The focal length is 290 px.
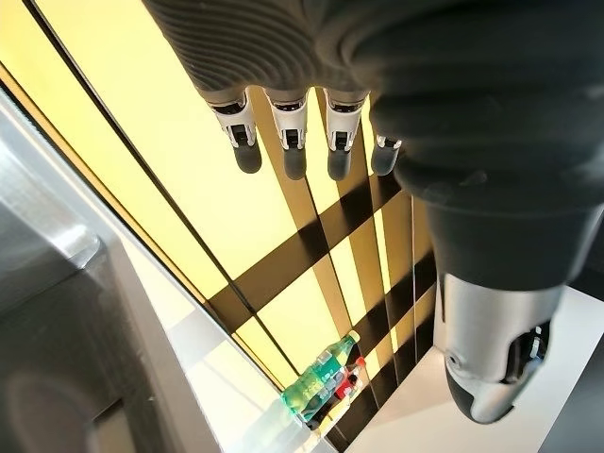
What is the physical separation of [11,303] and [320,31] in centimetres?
34.9

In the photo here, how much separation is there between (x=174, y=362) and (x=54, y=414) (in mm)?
92

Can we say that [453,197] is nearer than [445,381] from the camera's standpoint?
Yes

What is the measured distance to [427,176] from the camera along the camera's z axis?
71 mm

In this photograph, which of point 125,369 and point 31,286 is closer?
point 125,369

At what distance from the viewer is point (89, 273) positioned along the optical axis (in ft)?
0.906

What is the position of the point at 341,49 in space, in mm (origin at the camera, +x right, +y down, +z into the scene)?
(7, -40, 62)

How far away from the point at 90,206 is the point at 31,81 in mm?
232

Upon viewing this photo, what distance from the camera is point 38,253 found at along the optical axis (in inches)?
10.16

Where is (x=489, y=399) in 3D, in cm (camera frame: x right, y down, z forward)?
(7.8, 6.8, 12.8)

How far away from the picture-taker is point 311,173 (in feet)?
2.448

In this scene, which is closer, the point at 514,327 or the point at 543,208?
the point at 543,208

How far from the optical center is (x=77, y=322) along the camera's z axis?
235 millimetres

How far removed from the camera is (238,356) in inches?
25.62

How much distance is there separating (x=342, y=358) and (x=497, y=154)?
766mm

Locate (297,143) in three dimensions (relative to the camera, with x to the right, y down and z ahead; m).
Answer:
(-0.006, -0.054, 0.161)

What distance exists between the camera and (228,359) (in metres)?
0.634

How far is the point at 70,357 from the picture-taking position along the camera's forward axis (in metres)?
0.214

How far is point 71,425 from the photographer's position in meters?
0.180

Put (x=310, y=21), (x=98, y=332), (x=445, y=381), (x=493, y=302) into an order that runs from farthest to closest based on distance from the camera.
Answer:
1. (x=445, y=381)
2. (x=98, y=332)
3. (x=493, y=302)
4. (x=310, y=21)

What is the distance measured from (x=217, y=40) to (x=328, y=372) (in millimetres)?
762

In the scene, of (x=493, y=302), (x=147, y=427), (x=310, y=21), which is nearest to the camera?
(x=310, y=21)

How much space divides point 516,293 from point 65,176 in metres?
0.350
